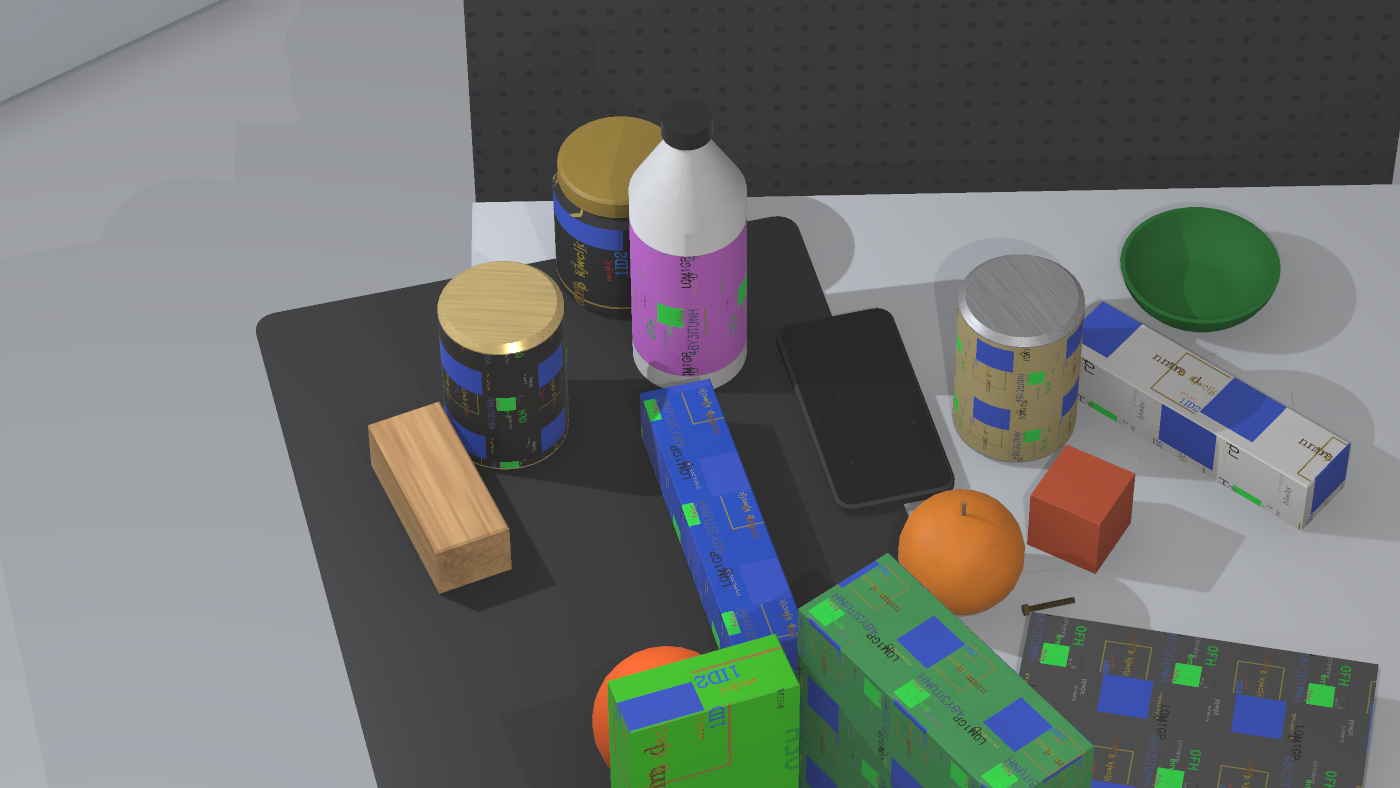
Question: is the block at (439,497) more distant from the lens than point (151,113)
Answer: No.

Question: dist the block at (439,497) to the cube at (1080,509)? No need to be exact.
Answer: Around 0.4 m.

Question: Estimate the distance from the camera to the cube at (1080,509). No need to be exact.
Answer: Around 2.7 m.

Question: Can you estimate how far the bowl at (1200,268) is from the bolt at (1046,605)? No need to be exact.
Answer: Around 0.3 m.

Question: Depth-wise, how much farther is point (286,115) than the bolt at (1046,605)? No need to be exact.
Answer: Around 1.2 m.

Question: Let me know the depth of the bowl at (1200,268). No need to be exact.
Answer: Around 2.9 m.

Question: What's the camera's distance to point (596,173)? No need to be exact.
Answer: Around 2.8 m.

